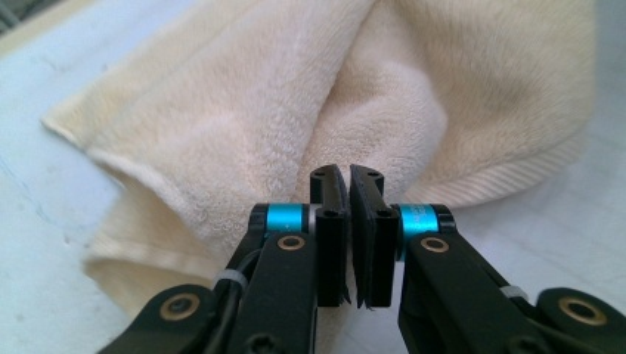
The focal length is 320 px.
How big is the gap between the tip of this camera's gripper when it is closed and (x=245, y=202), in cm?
4.0

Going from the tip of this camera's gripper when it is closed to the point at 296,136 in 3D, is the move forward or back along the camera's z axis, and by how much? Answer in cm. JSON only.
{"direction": "forward", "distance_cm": 4.2}

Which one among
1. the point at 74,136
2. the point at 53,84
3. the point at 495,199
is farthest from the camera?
the point at 53,84

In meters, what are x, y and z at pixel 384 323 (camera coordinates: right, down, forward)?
(0.030, 0.061, 0.134)

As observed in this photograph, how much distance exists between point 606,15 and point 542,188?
15.3cm

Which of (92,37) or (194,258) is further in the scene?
(92,37)

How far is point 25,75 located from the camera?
246mm

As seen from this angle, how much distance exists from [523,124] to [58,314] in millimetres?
230

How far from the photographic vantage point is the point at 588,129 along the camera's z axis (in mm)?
172

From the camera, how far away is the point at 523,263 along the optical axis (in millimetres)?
140

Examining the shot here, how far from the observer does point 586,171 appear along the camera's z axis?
0.159m

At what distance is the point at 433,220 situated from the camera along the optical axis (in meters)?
0.081

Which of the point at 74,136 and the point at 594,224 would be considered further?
the point at 74,136

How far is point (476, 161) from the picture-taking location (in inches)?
5.46

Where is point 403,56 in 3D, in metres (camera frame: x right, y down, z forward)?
(0.049, -0.065, 0.172)

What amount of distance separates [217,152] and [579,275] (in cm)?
16.6

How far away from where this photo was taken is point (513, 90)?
0.486ft

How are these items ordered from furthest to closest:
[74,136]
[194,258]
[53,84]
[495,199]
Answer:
[53,84]
[74,136]
[495,199]
[194,258]

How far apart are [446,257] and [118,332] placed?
14.7 centimetres

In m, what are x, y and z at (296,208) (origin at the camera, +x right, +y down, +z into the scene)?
(-0.005, 0.008, 0.086)

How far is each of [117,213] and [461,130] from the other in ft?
0.593

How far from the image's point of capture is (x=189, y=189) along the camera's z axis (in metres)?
0.130

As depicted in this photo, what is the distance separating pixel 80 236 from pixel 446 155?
0.192 metres

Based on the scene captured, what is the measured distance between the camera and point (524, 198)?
0.155 m

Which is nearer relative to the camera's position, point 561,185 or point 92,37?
point 561,185

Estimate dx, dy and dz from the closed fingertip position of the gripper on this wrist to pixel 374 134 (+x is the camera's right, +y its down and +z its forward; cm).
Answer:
(1.8, -2.7, 3.4)

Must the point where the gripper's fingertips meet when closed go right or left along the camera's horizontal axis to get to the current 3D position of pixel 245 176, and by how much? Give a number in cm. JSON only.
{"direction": "left", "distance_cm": 3.9}
